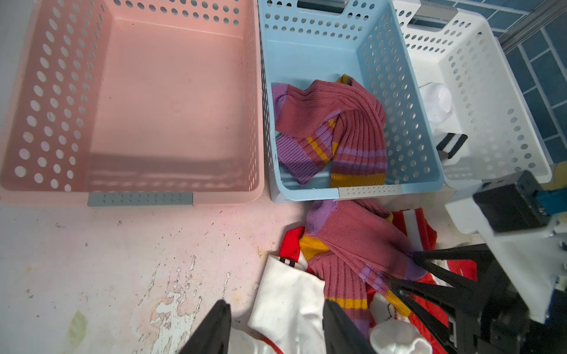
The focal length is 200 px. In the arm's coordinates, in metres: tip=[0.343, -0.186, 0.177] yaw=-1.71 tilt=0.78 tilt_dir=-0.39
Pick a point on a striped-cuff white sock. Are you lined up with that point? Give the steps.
Striped-cuff white sock: pixel (288, 294)
Going straight down, the gripper lands at: (246, 270)
Gap right in the image ~ 0.048 m
Gap up in the image ~ -0.025 m
Image right, in the arm's axes = (cos(yaw), sin(yaw)) = (cos(-1.71), sin(-1.71)) = (-0.139, -0.990)
Image up, in the arm's axes = (-sin(yaw), cos(yaw)) = (0.990, -0.139)
Move = gap right * image right + gap up * image up = 0.048 * (-0.139, -0.990) + (-0.025) * (0.990, -0.139) = (-0.031, -0.044) m
Target = tip + move = (0.343, -0.186) + (-0.031, -0.044) = (0.312, -0.230) m
Length of the move = sqrt((-0.031)**2 + (-0.044)**2) = 0.054 m
Lined up (within 0.02 m)? 0.054 >= 0.02, so no
